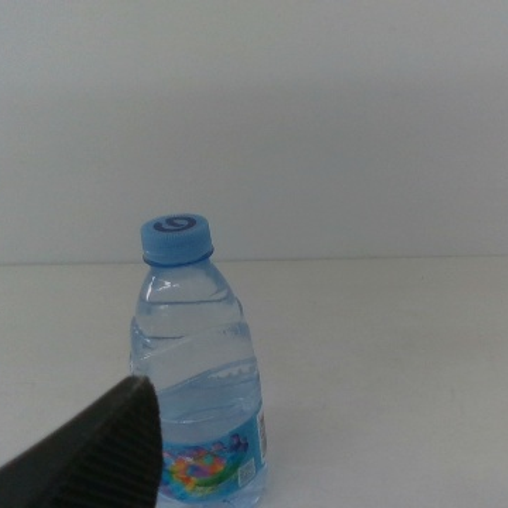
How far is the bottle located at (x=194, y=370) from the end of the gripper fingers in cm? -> around 20.2 cm
